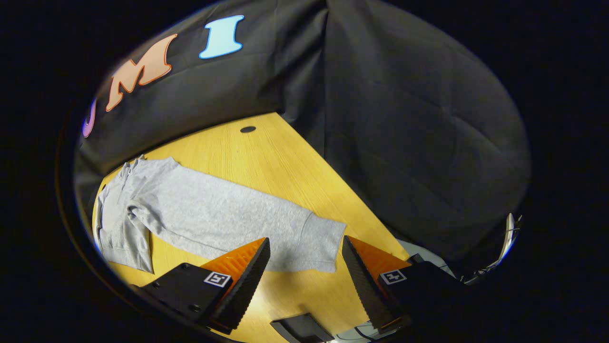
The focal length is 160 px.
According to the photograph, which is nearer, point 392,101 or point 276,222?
point 276,222

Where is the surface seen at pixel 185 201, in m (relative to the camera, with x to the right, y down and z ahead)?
(-0.250, 0.062, 0.245)

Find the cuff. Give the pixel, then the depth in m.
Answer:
(324,245), 0.197 m

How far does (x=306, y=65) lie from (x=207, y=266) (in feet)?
2.681

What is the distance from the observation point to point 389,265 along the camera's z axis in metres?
0.079

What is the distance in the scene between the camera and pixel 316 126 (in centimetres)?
78.8

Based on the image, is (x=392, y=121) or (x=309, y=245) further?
(x=392, y=121)

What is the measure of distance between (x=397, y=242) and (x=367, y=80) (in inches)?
24.29

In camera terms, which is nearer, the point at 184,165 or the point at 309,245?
the point at 309,245

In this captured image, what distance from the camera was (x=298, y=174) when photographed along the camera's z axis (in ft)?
1.061

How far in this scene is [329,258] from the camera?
0.592 feet

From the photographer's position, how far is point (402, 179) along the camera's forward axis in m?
0.543

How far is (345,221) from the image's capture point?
232 mm

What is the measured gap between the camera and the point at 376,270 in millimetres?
76

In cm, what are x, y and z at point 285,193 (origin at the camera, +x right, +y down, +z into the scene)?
(-3.7, 3.8, 28.1)

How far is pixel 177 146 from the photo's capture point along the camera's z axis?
43.5 cm

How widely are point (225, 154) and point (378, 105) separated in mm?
570

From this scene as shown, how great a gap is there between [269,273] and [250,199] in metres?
0.149
